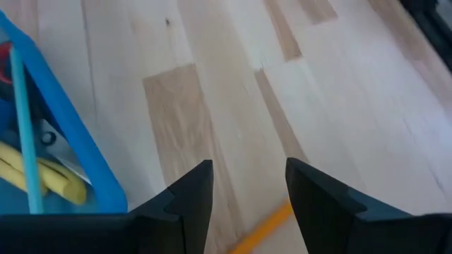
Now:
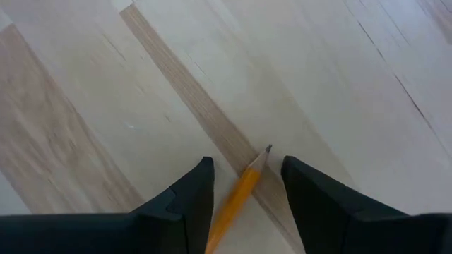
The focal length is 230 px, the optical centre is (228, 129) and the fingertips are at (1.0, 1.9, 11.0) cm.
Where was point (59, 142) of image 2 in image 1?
[194, 132]
